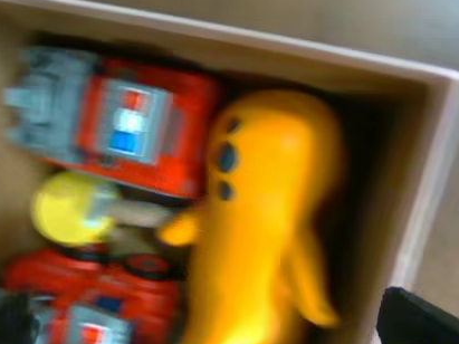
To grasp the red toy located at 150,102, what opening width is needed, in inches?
It's about 2.3 in across.
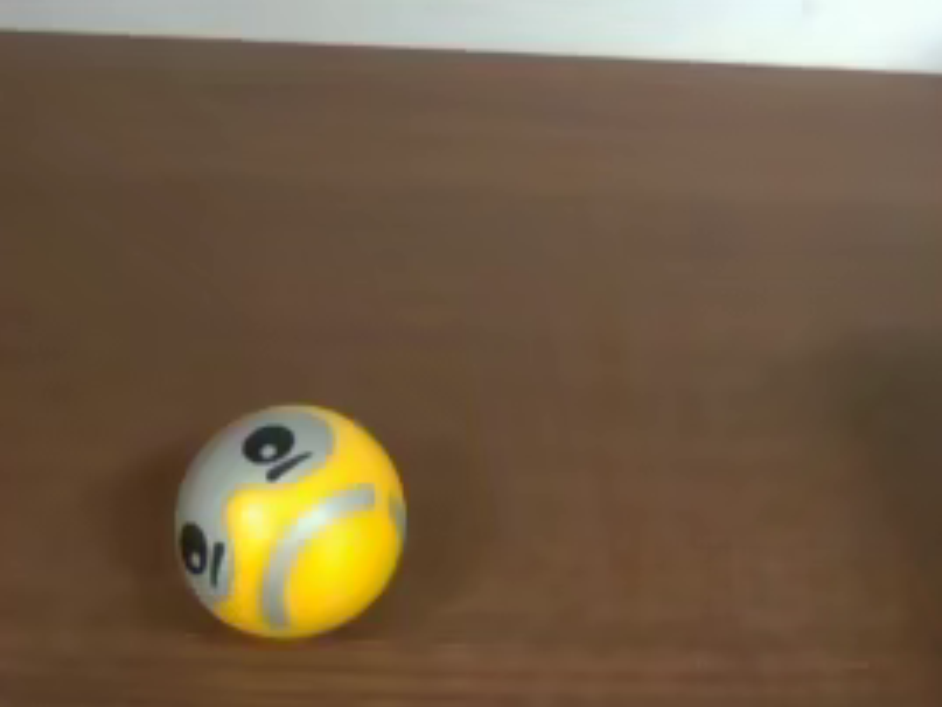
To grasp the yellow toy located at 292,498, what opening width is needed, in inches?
It's about 2.2 in across.
